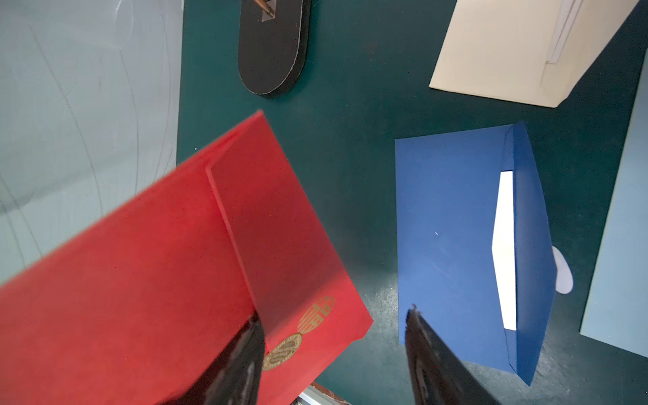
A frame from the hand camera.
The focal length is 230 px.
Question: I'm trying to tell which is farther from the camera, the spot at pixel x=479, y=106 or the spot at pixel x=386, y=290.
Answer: spot at pixel x=386, y=290

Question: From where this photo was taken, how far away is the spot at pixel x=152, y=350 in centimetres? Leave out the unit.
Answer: 7.1

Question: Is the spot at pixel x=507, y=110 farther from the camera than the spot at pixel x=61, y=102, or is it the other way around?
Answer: spot at pixel x=61, y=102

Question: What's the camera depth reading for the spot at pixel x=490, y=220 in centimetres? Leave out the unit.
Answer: 22.0

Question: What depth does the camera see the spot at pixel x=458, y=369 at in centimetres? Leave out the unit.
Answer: 6.7

